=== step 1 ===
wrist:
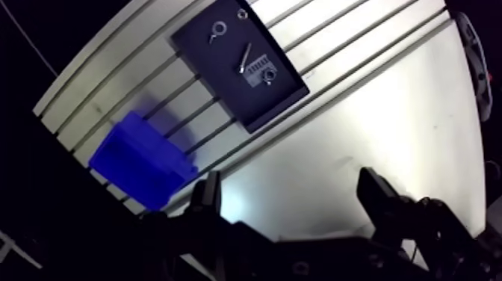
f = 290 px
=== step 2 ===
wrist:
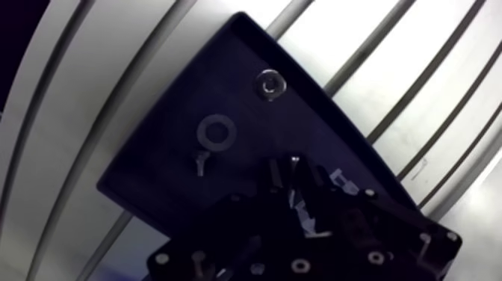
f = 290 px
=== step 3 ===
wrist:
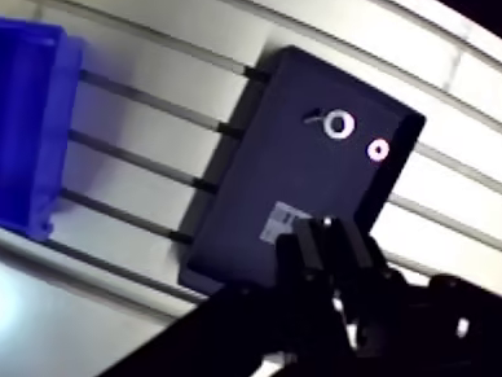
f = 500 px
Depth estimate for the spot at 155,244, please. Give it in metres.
0.419 m
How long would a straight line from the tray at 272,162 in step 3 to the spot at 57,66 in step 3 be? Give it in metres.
0.184 m
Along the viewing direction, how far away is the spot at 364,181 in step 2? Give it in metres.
0.193 m
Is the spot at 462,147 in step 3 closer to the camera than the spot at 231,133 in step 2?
No
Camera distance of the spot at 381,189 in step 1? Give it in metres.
0.136 m
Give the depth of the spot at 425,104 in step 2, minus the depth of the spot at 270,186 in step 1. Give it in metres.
-0.383 m
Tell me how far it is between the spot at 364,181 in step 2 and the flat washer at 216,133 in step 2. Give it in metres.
0.112 m
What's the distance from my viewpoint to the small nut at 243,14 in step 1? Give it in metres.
0.420 m
